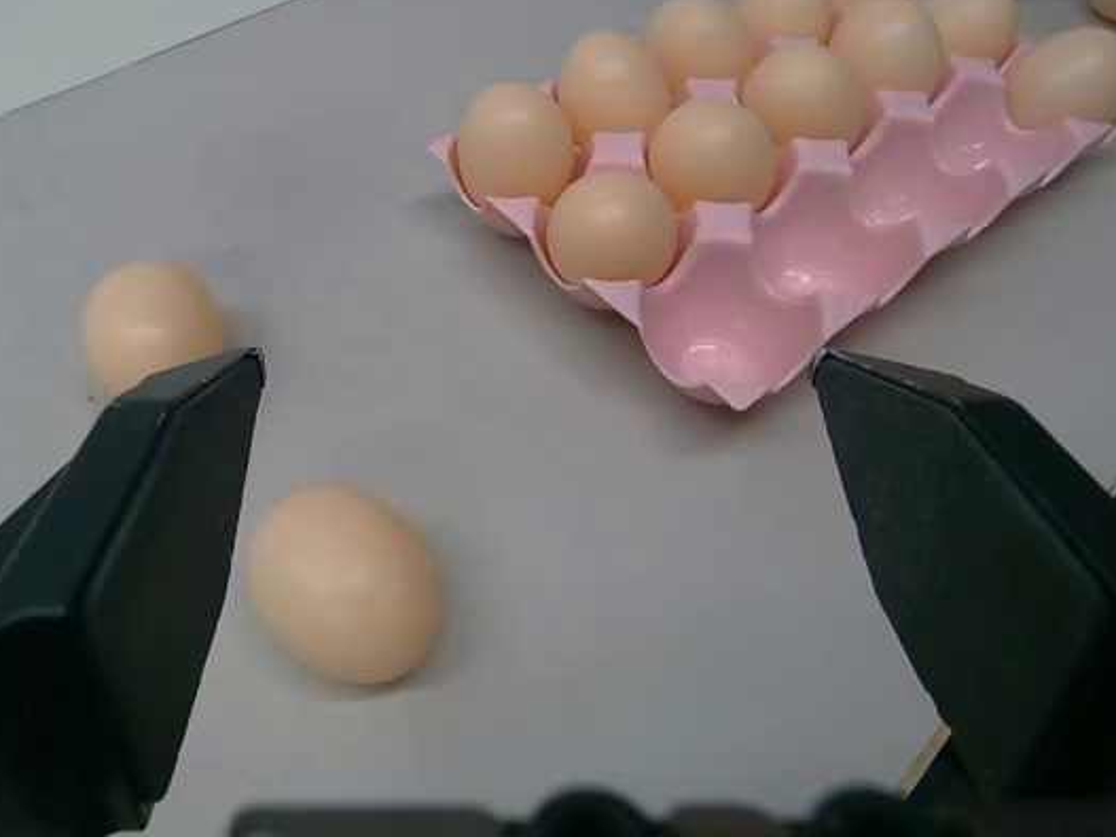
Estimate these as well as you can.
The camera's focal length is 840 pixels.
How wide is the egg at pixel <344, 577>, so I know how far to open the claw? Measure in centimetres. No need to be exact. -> About 5 centimetres, judging by the image.
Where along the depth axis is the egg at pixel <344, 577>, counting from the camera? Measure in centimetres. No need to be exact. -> It's roughly 17 centimetres from the lens.
